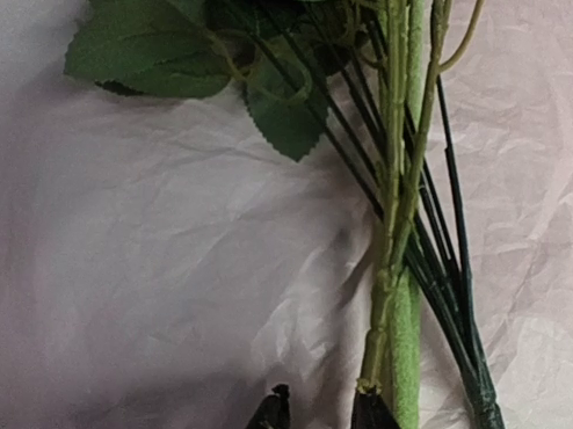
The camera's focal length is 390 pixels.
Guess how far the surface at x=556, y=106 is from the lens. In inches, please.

The surface at x=556, y=106 sits about 6.4 in away.

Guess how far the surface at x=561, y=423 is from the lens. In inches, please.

The surface at x=561, y=423 sits about 4.3 in away.

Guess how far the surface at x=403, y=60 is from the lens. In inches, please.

The surface at x=403, y=60 sits about 4.1 in away.

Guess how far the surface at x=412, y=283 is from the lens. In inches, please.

The surface at x=412, y=283 sits about 4.4 in away.

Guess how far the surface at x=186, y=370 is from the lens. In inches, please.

The surface at x=186, y=370 sits about 4.2 in away.

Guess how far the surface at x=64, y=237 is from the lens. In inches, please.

The surface at x=64, y=237 sits about 4.5 in away.

